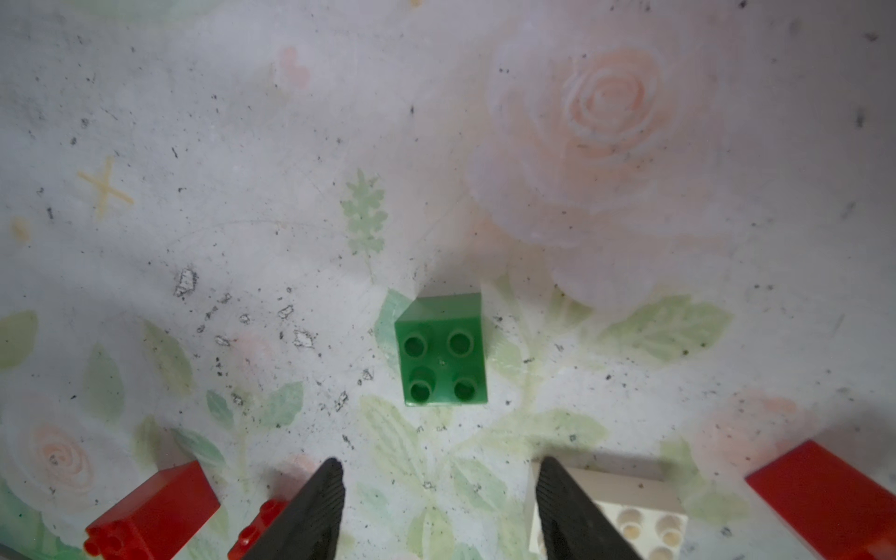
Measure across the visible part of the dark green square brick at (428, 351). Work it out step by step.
Actual size ≈ 3.0 cm
Edges: (399, 353), (483, 348)
Size in the image = √((483 − 399)² + (353 − 348)²) = 84 px
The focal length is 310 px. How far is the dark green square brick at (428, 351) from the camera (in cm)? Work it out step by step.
Distance from the camera = focal length × actual size ÷ size in the image = 310 × 3.0 ÷ 84 = 11.1 cm
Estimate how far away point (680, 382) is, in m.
0.142
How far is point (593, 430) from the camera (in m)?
0.152
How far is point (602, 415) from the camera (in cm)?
15.0
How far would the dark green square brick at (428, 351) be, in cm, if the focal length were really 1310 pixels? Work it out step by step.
Distance from the camera = focal length × actual size ÷ size in the image = 1310 × 3.0 ÷ 84 = 46.8 cm
